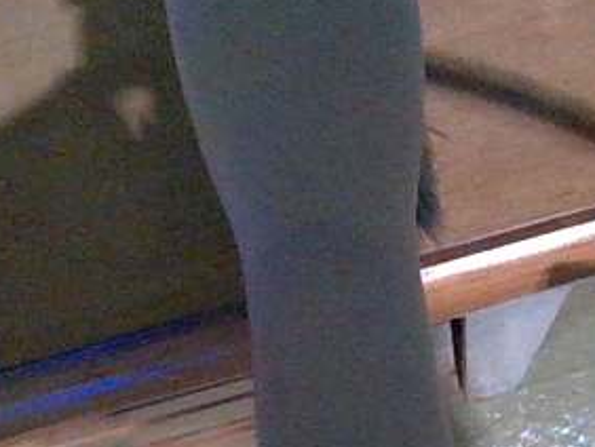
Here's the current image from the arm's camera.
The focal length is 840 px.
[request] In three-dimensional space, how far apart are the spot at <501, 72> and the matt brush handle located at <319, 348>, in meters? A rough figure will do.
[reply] 0.09m
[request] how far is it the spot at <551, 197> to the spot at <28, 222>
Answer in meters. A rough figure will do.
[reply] 0.11m
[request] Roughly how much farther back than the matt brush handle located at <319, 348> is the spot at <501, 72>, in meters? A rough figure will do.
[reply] 0.07m
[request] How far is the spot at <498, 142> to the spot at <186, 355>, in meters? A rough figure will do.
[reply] 0.07m
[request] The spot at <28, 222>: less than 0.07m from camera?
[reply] No
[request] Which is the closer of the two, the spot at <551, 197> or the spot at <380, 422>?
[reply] The spot at <380, 422>
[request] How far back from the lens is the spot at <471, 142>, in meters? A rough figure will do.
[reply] 0.17m
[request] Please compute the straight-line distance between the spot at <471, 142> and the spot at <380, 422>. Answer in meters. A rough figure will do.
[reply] 0.08m
